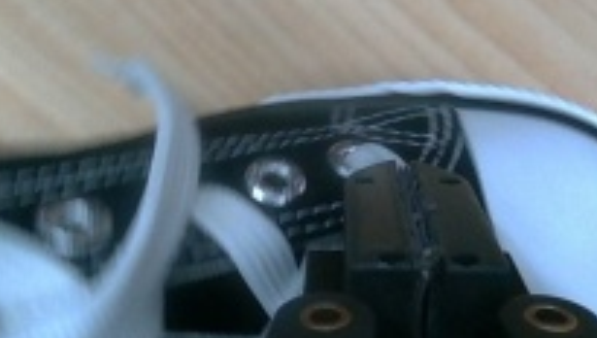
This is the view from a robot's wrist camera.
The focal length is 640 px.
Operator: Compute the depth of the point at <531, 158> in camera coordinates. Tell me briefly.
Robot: From the viewpoint of this photo, the point at <531, 158> is 0.166 metres away.
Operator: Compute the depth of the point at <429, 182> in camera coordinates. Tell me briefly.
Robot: From the viewpoint of this photo, the point at <429, 182> is 0.107 metres away.
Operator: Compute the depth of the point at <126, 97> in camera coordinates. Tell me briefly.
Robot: From the viewpoint of this photo, the point at <126, 97> is 0.159 metres away.
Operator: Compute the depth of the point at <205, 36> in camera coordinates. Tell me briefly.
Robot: From the viewpoint of this photo, the point at <205, 36> is 0.166 metres away.
